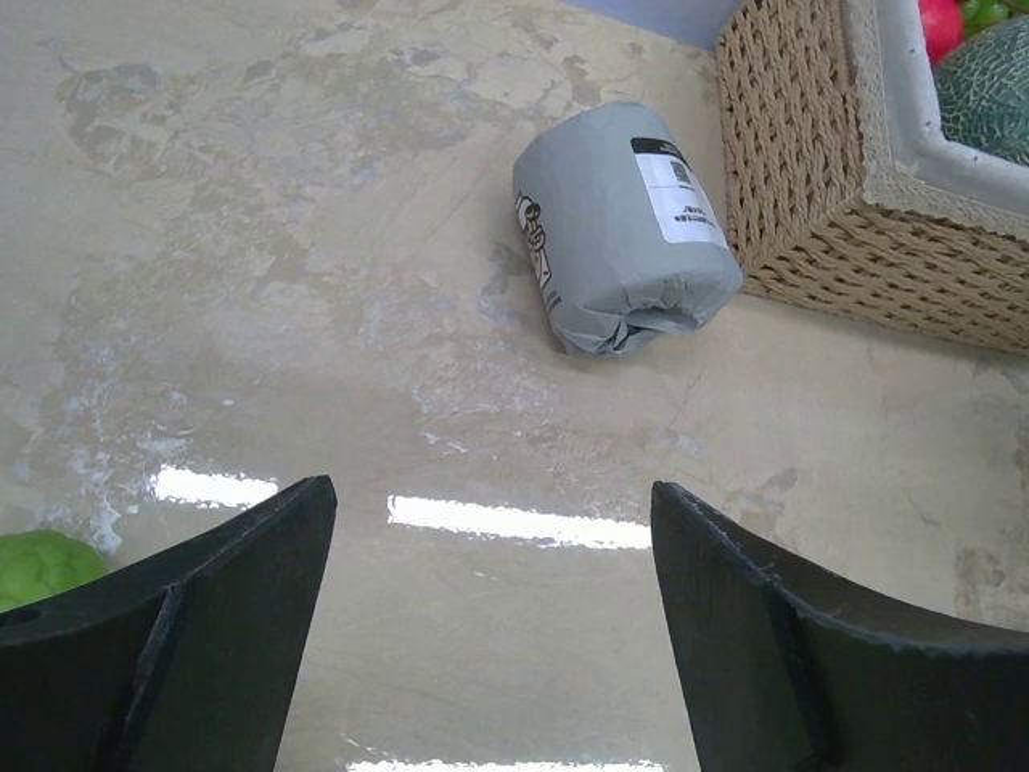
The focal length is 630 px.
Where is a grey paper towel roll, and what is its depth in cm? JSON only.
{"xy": [634, 264], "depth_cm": 33.5}
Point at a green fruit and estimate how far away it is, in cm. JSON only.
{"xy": [44, 563], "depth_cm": 25.3}
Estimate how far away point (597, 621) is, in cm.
37.3
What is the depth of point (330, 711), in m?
0.319
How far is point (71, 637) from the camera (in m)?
0.062
